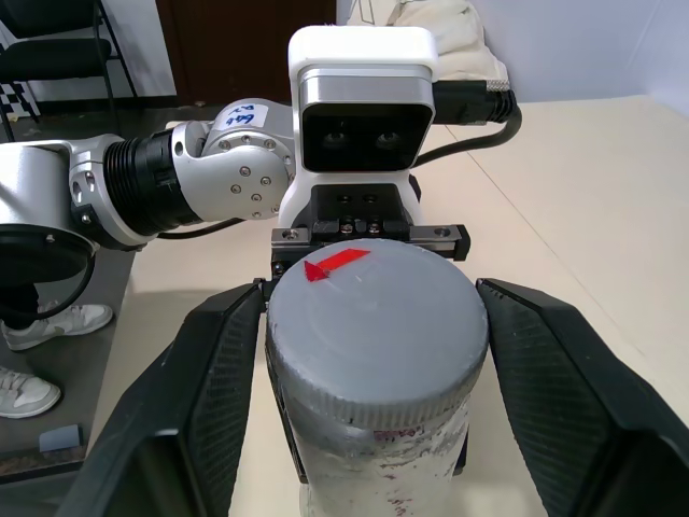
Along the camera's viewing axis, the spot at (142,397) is 6.1 cm out.
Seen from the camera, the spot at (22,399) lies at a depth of 97.2 cm.
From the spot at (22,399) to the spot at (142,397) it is 118.8 cm.
